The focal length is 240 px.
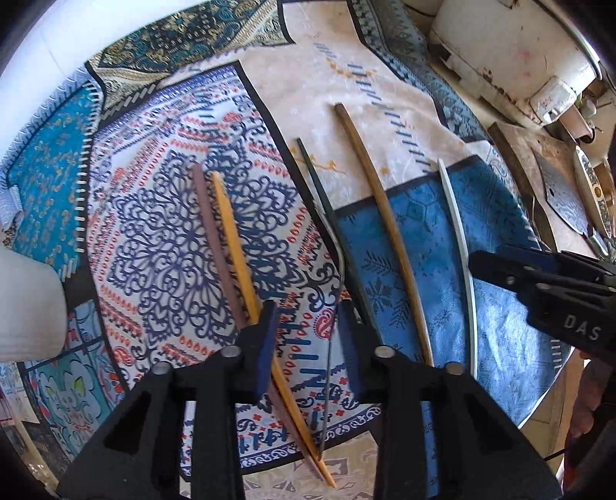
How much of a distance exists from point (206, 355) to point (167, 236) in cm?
7.9

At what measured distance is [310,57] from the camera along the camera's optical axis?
0.623 ft

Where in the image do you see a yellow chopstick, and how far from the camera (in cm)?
[239,250], 13.4 cm

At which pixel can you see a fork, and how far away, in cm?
(329, 359), 12.7 cm

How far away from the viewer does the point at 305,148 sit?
0.16 meters

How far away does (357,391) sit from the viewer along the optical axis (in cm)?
6.8

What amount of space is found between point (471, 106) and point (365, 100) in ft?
0.55

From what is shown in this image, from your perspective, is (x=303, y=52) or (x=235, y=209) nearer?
(x=235, y=209)

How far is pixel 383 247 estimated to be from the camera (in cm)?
14.6

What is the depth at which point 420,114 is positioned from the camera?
18.0 centimetres

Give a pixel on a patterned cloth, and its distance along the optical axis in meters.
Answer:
(162, 215), 0.137 meters

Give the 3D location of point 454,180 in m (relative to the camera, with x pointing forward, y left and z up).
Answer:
(0.169, -0.124, 0.058)

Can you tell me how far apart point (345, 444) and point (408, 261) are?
129 mm

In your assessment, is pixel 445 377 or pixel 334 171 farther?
pixel 334 171

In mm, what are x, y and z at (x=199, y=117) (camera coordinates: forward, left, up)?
(158, 90, 107)

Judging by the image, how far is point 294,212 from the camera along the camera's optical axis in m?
0.15

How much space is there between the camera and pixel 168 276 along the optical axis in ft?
0.42

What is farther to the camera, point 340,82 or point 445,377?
point 340,82

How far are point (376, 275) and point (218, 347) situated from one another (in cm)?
10.5

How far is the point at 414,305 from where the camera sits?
137 millimetres
